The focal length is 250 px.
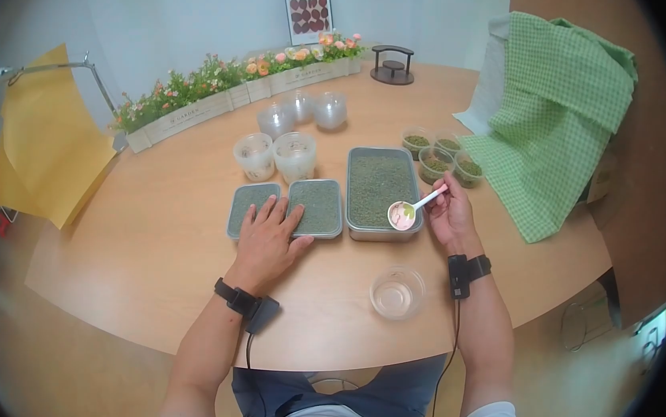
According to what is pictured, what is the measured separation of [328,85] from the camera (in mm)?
889

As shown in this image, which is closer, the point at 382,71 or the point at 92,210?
the point at 92,210

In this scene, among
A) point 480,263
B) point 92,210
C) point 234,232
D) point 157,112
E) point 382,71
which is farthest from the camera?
point 382,71

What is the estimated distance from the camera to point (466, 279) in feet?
1.104

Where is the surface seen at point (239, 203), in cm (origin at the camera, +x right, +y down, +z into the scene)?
(-19.4, -0.9, 48.7)

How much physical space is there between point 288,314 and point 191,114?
0.742m

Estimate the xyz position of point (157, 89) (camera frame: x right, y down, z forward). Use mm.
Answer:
(-598, -404, 606)

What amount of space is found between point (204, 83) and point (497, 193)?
2.998ft

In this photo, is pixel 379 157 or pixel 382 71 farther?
pixel 382 71

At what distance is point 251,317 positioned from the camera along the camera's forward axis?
1.149 ft

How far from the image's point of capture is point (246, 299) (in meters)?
0.342

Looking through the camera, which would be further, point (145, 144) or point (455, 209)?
point (145, 144)

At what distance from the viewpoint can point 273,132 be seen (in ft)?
2.079

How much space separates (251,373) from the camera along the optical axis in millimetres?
479

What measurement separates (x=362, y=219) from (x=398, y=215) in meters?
0.078

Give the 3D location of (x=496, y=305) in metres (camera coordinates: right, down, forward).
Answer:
(0.258, 0.153, 0.298)

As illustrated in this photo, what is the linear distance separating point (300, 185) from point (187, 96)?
548 mm

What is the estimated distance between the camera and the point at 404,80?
94.0 cm

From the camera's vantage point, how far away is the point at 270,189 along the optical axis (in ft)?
1.700

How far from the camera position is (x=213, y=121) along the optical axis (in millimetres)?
770

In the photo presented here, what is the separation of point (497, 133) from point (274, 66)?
0.812 m

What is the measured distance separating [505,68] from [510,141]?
0.760 ft

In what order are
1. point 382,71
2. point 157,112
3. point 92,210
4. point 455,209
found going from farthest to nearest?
point 382,71 → point 157,112 → point 92,210 → point 455,209
